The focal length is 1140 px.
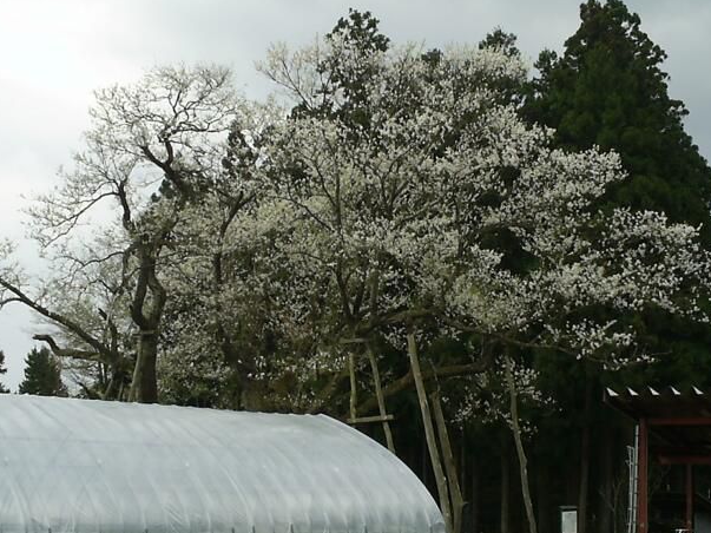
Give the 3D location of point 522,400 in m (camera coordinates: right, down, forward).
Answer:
(3.68, 2.94, 24.99)

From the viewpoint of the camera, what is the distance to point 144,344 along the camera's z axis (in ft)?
65.6

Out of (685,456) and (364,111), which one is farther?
(364,111)

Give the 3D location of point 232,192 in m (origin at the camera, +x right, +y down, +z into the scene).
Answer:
(-2.24, -1.35, 20.75)

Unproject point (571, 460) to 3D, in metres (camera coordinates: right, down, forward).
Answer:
(5.29, 4.76, 27.90)

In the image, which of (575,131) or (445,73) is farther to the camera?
(575,131)

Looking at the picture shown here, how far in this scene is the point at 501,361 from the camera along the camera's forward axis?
25.8 meters

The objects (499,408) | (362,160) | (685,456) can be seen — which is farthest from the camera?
(499,408)

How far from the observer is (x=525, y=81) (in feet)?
94.9

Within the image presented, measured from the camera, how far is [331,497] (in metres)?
13.5

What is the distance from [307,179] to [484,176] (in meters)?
3.24

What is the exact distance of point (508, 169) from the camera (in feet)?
75.5

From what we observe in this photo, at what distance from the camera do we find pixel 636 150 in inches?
1018

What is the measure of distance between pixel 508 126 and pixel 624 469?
33.5 ft

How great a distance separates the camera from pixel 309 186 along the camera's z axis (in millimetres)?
20544

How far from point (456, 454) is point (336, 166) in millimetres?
14754

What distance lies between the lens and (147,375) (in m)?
20.0

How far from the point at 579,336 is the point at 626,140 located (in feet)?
25.6

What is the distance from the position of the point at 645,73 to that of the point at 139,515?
800 inches

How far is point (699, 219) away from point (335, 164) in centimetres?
1063

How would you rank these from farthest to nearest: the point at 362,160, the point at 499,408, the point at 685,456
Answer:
the point at 499,408 → the point at 362,160 → the point at 685,456

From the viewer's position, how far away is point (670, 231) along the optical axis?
64.7 ft

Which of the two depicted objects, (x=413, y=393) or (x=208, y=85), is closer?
(x=208, y=85)
